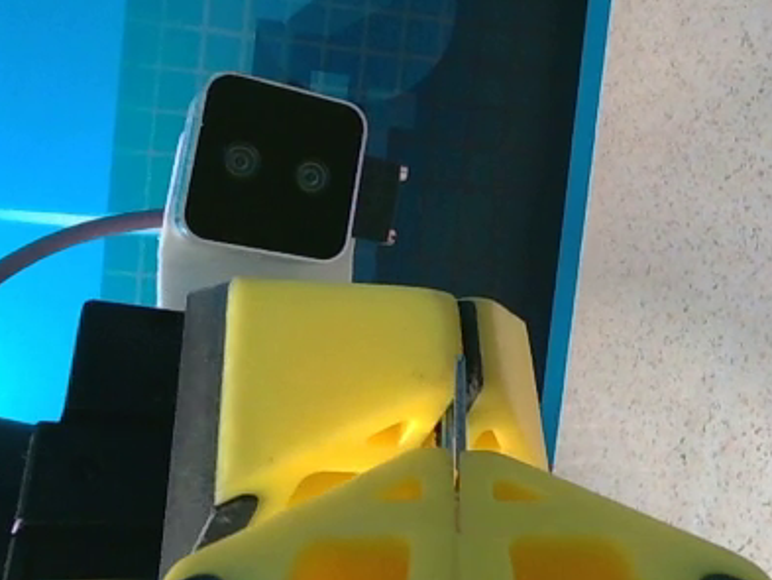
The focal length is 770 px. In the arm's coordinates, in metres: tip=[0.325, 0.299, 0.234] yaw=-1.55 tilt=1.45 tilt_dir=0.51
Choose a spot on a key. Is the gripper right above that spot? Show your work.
Key: at (456, 409)
Where the gripper would land: right of the picture
Offset right in the picture ≈ -0.004 m
Offset up in the picture ≈ 0.012 m
Picture right, in the arm's axes = (cos(yaw), sin(yaw)) = (cos(-1.55), sin(-1.55)) = (0.021, -1.000)
Picture up, in the arm's axes = (-sin(yaw), cos(yaw)) = (1.000, 0.021)
Move = offset right × picture right + offset up × picture up = -0.004 × (0.021, -1.000) + 0.012 × (1.000, 0.021) = (0.012, 0.004) m
Target = tip + move = (0.325, 0.299) + (0.012, 0.004) = (0.337, 0.303) m
Distance to move = √(0.012² + 0.004²) = 0.013 m
Lined up (within 0.02 m)? 0.013 < 0.02, so yes
